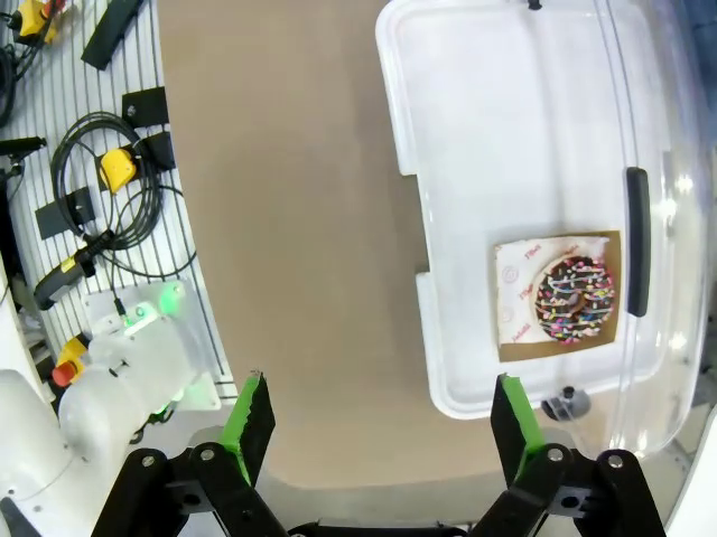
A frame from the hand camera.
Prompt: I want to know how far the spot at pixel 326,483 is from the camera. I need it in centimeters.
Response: Approximately 51.7 cm.

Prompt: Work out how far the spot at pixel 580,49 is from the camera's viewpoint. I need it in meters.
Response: Estimated at 0.329 m.

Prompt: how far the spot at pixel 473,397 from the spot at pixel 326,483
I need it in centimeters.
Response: My estimate is 24.5 cm.

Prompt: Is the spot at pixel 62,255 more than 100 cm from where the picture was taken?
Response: No

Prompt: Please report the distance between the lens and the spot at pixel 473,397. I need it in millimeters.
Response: Roughly 441 mm from the viewpoint.

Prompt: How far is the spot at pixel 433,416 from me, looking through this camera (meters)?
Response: About 0.470 m.

